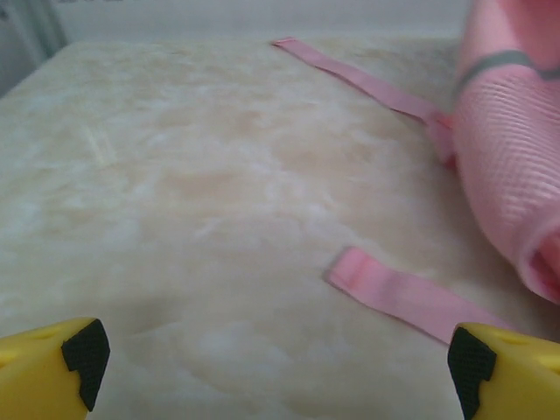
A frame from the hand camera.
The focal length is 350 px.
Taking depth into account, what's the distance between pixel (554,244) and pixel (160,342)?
Roughly 0.157m.
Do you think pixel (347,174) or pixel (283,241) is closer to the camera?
Pixel (283,241).
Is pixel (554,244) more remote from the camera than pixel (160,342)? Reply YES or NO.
NO.
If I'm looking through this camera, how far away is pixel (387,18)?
Roughly 0.421m.
